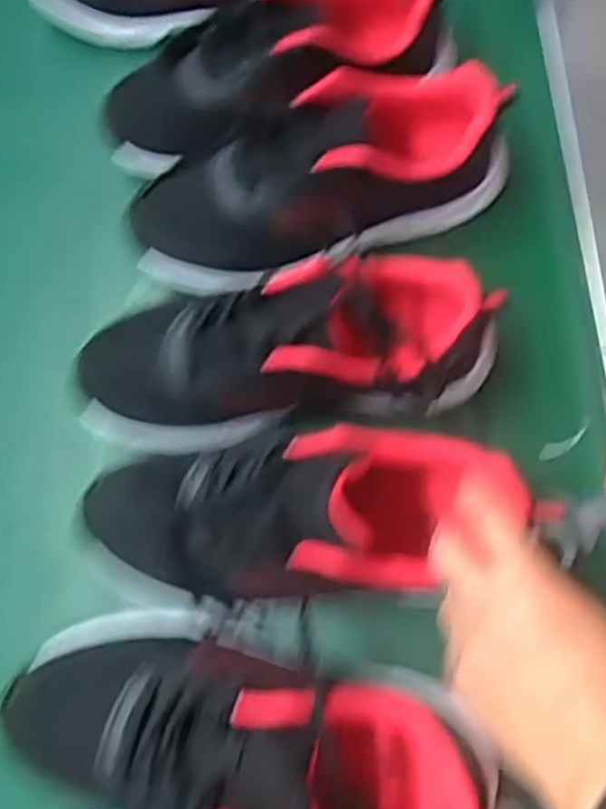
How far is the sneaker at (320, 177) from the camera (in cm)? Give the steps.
Edges: (128, 208), (512, 99)
Actual size across the view ≈ 26.0 cm
Size in pixels = sqrt((512 - 128)^2 + (208 - 99)^2) = 399 px
Focal length ≈ 720 px
Depth = focal length * actual size / size in pixels = 720 * 26.0 / 399 = 46.9 cm
